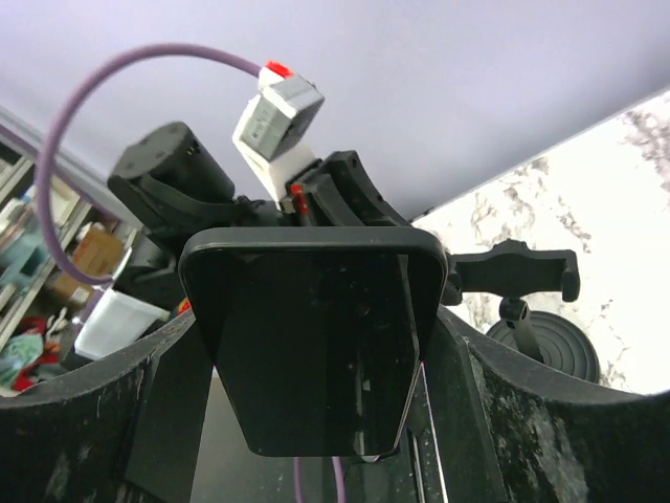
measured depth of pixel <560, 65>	0.534 metres
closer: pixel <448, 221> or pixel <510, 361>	pixel <510, 361>
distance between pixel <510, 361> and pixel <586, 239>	0.459 metres
